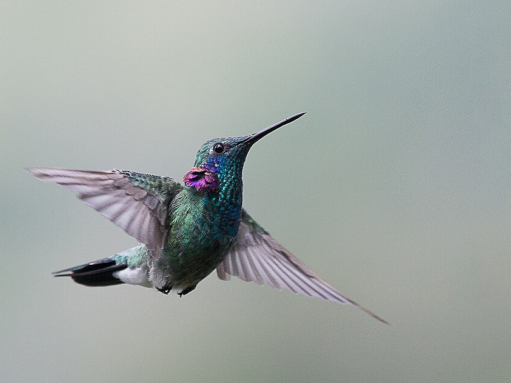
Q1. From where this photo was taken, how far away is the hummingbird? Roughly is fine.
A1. Approximately 31 cm.

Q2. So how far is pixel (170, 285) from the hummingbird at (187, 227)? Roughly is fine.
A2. Roughly 2 cm in a straight line.

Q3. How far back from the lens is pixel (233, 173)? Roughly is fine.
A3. Looks like 30 cm.

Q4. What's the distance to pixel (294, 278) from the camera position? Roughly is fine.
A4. Roughly 34 cm from the viewpoint.

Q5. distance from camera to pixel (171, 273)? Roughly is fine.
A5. About 32 cm.

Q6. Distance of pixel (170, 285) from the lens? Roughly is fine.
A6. About 32 cm from the camera.

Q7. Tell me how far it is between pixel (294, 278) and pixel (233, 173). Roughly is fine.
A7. Approximately 5 cm.

